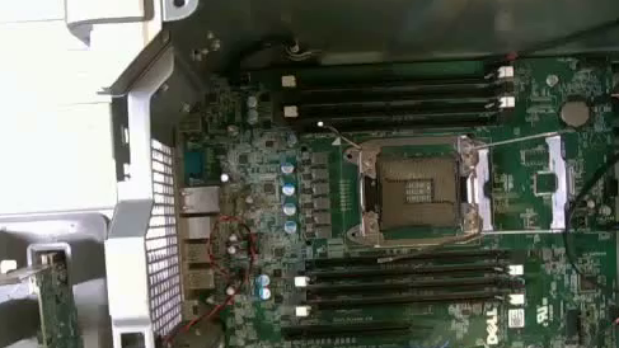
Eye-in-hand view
I'm curious how wide the cpu socket seen at x=421, y=186 is.
A) 18cm B) 9cm
Answer: B
What's the depth to the motherboard seen at x=373, y=208?
A) 75cm B) 8cm C) 17cm D) 36cm
Answer: D
